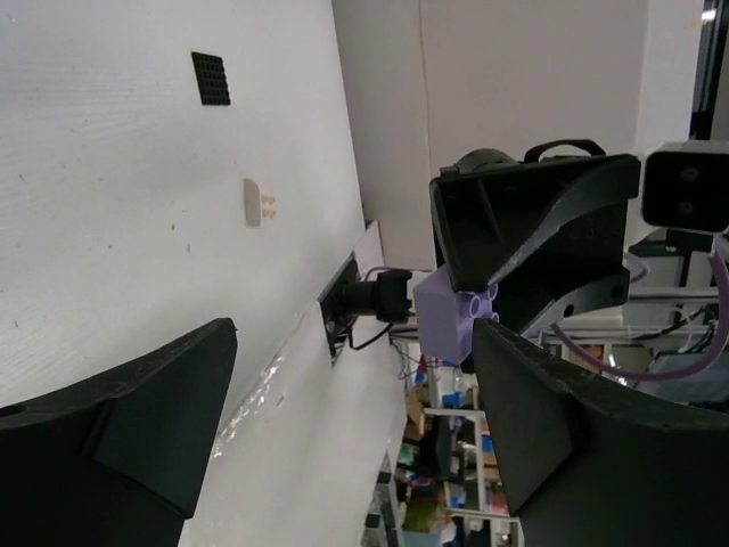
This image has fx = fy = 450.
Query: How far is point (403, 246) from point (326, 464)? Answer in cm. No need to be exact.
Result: 53cm.
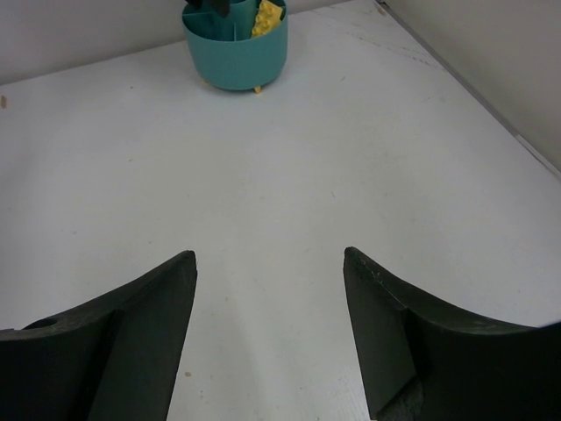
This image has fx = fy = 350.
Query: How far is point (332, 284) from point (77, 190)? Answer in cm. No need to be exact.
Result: 34cm.
